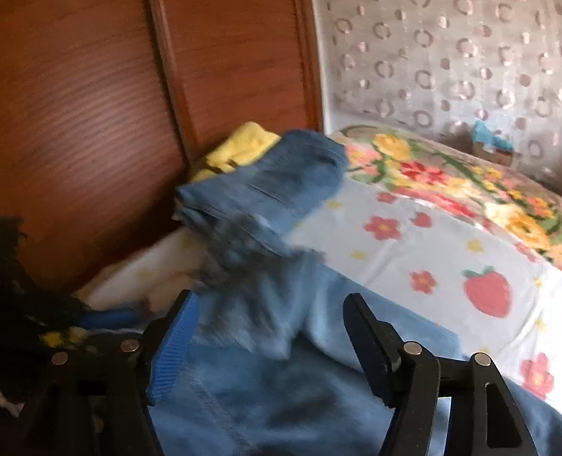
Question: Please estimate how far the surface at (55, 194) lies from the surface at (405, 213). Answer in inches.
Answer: 33.2

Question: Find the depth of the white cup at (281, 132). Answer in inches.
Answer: white cup not visible

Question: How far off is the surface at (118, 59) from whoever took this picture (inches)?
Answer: 20.3

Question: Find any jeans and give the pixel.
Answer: (261, 284)

